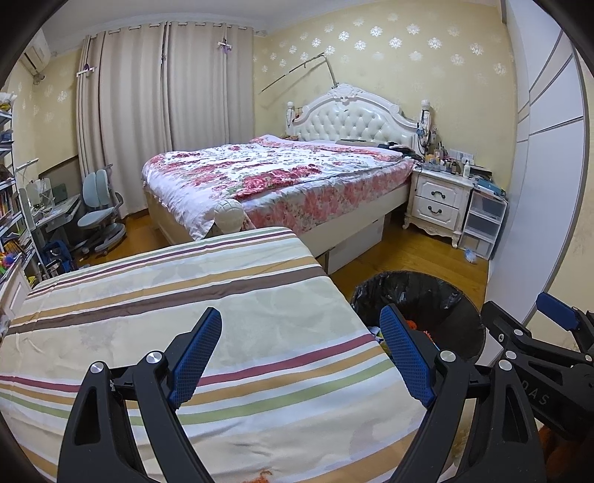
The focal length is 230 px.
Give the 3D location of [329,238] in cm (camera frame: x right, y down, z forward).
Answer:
(14.6, -5.7, 112.1)

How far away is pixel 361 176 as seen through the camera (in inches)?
45.50

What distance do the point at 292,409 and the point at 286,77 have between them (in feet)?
11.542

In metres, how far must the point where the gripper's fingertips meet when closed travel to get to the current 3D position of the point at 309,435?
0.126

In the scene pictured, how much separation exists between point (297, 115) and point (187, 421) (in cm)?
320.1

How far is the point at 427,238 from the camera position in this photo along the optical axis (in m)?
1.740

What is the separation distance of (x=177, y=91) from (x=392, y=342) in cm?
316.0

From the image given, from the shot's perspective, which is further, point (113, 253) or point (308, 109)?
point (308, 109)

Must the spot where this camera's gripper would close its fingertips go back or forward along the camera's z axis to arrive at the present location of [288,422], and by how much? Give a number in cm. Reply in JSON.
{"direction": "forward", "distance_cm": 2.9}

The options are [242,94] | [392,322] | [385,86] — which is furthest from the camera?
[242,94]

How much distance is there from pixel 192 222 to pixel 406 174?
61.10 inches

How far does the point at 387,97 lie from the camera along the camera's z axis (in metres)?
1.830

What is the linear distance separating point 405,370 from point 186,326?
26.2cm

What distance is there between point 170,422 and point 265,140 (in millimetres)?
2647

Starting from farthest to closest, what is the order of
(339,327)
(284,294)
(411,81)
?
(411,81)
(284,294)
(339,327)

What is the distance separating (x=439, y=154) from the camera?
5.392 ft

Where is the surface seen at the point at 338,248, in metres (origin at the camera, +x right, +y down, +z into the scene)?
(0.216, -0.006, 1.296)

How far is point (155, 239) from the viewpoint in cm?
181.5

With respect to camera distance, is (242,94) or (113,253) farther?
(242,94)

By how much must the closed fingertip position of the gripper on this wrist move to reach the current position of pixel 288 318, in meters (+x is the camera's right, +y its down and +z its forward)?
(-0.014, 0.050, 0.141)

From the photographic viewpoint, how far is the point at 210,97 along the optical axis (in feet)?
7.709

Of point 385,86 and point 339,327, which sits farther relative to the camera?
point 385,86

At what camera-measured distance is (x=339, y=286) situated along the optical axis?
4.155 ft

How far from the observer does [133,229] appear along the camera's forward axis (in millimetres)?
2044

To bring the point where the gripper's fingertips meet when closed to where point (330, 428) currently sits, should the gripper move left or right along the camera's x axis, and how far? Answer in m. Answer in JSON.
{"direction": "right", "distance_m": 0.027}

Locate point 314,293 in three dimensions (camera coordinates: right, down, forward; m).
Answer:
(0.020, 0.061, 0.313)

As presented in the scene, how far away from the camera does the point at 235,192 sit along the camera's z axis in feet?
2.432
